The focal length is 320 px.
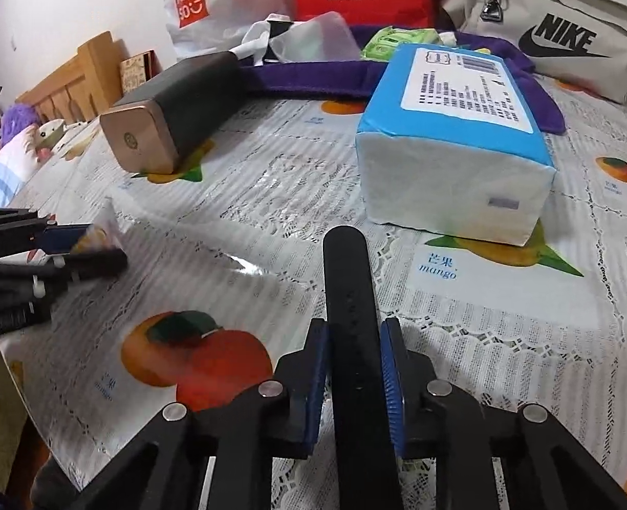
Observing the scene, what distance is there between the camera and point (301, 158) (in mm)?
214

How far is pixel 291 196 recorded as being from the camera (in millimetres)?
188

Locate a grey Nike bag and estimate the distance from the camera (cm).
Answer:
(562, 33), 24.3 cm

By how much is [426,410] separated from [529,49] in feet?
1.545

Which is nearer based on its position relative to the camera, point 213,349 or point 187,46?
point 213,349

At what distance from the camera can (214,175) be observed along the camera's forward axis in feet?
0.713

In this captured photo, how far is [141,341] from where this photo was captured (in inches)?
5.44

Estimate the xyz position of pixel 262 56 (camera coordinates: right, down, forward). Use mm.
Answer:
(-65, -226, 309)

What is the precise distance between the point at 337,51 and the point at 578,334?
365 millimetres

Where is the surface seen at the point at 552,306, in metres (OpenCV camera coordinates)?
(0.109, 0.025, 0.113)

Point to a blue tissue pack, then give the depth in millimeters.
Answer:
[455, 151], 113 millimeters

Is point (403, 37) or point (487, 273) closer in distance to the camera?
point (487, 273)

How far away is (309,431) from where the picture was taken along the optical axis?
7.1 centimetres

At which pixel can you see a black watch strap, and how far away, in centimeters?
(348, 278), 13.9 centimeters

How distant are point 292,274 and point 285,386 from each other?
2.85 inches

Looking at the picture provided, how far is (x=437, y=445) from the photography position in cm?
6.3

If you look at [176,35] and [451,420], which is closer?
[451,420]

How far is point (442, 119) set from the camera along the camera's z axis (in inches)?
4.68

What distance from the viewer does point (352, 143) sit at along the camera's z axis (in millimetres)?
217

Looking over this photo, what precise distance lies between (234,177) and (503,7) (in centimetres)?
42.7
